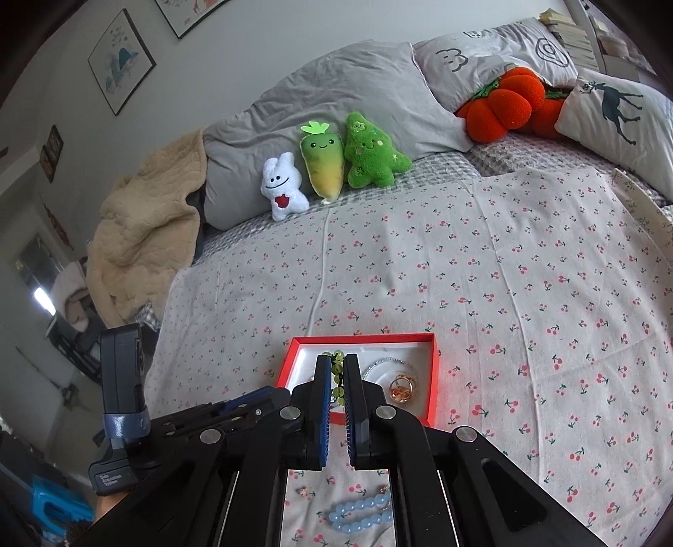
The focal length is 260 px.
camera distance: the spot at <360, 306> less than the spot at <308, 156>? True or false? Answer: true
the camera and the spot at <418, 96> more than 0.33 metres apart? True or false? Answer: true
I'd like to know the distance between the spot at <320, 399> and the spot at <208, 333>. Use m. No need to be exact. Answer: 0.51 metres
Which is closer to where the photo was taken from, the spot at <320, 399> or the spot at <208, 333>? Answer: the spot at <320, 399>
